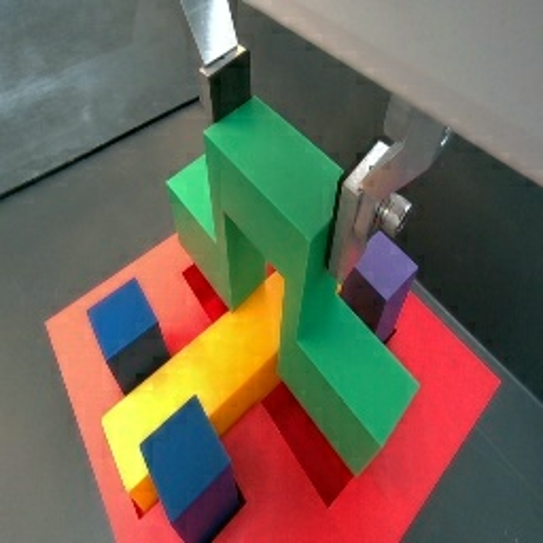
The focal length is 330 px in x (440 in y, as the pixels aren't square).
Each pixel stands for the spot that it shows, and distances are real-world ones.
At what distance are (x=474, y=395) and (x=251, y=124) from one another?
0.627 ft

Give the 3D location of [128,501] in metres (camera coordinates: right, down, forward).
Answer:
(-0.077, 0.098, 0.185)

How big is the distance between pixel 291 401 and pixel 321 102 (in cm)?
25.3

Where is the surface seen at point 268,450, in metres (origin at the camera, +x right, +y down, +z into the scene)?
(0.002, 0.081, 0.198)

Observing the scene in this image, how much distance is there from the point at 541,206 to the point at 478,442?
13.9cm

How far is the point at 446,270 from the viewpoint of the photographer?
0.994 feet

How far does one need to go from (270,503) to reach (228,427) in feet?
0.135

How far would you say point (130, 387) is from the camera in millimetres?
191

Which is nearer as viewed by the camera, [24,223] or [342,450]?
[342,450]

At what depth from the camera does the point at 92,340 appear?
235 mm

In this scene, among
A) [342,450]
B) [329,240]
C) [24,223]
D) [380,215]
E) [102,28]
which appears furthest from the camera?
[102,28]

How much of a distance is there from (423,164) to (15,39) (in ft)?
1.602

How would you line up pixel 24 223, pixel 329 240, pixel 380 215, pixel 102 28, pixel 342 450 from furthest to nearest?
pixel 102 28 > pixel 24 223 > pixel 342 450 > pixel 329 240 > pixel 380 215

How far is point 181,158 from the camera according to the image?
0.423m

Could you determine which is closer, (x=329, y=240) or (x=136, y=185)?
(x=329, y=240)

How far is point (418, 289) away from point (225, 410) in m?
0.220

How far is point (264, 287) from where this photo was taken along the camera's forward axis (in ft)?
0.725

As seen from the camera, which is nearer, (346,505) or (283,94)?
(346,505)

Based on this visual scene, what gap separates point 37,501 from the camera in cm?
23.3

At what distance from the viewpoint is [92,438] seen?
0.663 feet

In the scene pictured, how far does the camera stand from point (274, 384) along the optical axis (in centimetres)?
22.2

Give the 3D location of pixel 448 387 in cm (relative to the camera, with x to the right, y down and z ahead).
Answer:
(12.0, 5.7, 21.6)

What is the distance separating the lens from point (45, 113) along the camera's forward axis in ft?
1.319
